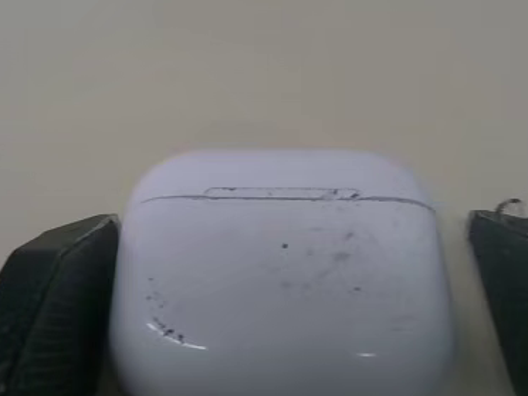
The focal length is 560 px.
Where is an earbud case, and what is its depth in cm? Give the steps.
Pixel: (283, 286)
Edges: (115, 287), (447, 287)
Size in pixels = 447 − 115 = 332 px
Physical size ≈ 4.9 cm
Distance = focal length × physical size ÷ size in pixels = 560 × 4.9 ÷ 332 = 8.3 cm
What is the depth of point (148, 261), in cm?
8.2
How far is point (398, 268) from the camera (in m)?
0.081
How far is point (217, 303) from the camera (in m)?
0.078
